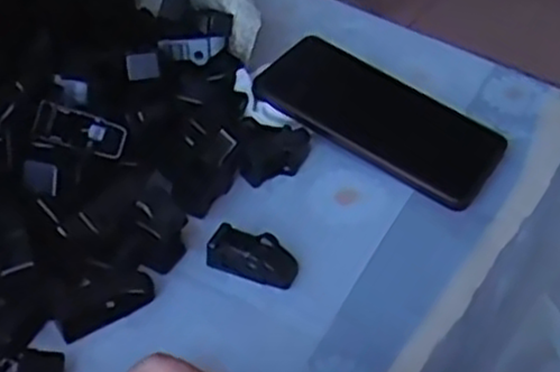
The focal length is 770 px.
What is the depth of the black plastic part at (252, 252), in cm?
43.9
